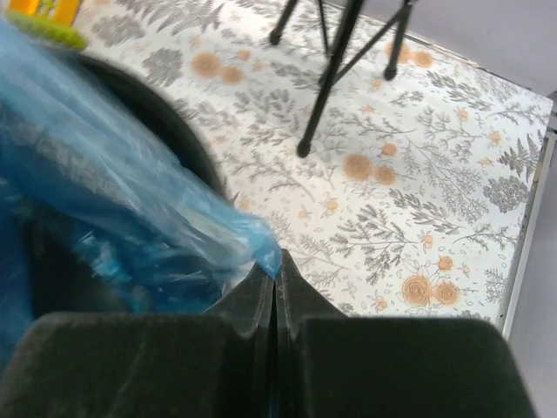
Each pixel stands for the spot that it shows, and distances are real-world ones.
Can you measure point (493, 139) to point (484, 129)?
About 2.0 cm.

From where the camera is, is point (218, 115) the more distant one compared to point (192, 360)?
yes

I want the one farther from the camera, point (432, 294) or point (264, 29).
point (264, 29)

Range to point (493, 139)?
50.1 cm, roughly.

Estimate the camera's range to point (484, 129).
Its depth is about 50.4 cm.

